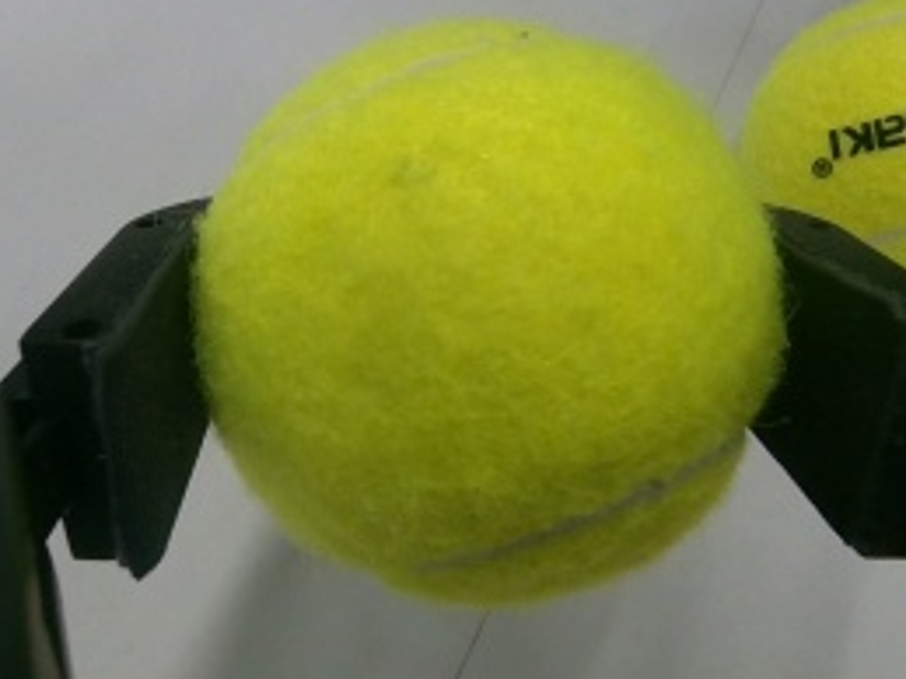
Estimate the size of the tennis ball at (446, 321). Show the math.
Real size ≈ 5.2 cm
Edge pixels: (209, 390), (768, 230)
Size in the image = √((768 - 209)² + (390 - 230)²) = 581 px
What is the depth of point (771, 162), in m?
0.17
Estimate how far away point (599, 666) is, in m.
0.15
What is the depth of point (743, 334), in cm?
6.4
